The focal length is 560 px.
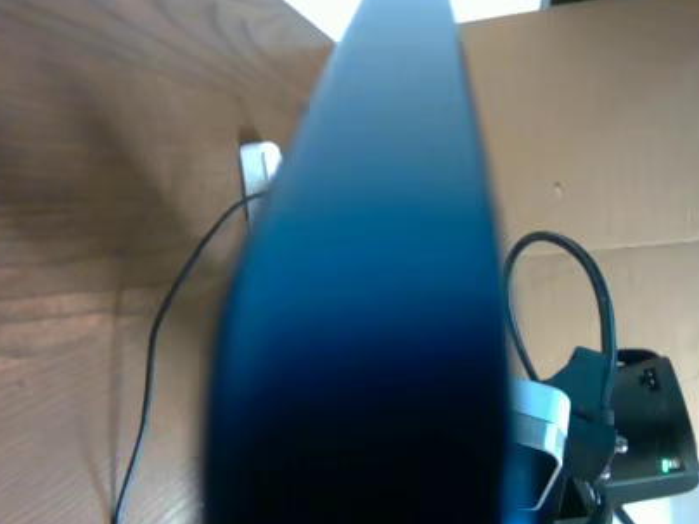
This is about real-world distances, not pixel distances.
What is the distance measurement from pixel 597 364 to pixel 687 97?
29.54 inches

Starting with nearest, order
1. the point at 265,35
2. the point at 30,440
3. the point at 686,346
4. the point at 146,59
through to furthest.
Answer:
the point at 30,440 → the point at 146,59 → the point at 265,35 → the point at 686,346

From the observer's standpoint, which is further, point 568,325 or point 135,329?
point 568,325

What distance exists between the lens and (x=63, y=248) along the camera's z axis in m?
0.38

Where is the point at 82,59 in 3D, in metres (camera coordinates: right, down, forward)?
(-0.180, -0.138, 0.412)

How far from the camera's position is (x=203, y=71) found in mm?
564

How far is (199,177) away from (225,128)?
8.1 centimetres

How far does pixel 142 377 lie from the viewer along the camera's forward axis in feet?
1.44

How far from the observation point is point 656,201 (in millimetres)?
852

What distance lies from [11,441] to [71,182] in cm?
16.2

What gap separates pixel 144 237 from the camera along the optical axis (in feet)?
1.50

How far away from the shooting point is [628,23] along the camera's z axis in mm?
834

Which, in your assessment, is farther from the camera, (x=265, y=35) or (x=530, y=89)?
(x=530, y=89)

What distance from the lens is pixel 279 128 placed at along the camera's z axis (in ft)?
2.41

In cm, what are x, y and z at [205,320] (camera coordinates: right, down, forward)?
(-12.8, 5.3, 52.9)

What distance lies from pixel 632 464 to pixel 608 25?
81.7 cm

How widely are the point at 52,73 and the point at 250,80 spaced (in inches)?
11.81

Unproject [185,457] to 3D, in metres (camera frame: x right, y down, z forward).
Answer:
(-0.133, 0.161, 0.482)

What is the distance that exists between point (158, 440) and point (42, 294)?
0.15 m

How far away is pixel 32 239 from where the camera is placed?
0.36 metres

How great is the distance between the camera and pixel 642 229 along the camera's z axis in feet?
2.83

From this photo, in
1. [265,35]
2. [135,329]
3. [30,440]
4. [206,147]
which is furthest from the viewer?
[265,35]

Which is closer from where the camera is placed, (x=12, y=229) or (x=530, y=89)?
(x=12, y=229)
